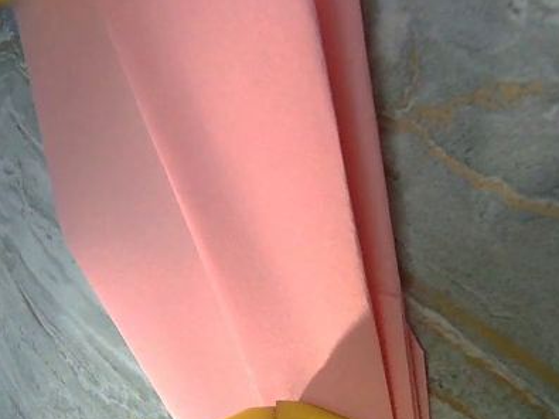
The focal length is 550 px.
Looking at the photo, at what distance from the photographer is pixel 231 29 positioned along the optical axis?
0.08m

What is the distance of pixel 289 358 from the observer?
8.6 cm

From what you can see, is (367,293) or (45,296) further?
(45,296)

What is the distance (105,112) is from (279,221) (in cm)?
5.1

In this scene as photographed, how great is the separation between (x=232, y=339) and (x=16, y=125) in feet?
0.31

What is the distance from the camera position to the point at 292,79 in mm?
73

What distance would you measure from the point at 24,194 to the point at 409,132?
0.12m

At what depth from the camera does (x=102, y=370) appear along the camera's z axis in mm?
143

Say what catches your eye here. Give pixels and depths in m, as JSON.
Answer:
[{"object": "paper plane", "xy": [214, 167], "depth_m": 0.088}]

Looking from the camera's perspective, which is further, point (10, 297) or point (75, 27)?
point (10, 297)

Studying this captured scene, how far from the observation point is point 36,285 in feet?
0.54

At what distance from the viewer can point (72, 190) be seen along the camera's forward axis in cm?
13.1

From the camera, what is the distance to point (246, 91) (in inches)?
3.10

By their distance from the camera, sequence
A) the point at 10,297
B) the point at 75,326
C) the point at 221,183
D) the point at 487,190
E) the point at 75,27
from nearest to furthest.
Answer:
the point at 487,190 < the point at 221,183 < the point at 75,27 < the point at 75,326 < the point at 10,297

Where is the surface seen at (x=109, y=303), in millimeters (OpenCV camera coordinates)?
(-40, 22, 130)

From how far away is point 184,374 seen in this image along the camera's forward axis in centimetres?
11.3

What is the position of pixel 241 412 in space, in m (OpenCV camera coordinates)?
(-0.006, 0.032, 0.086)
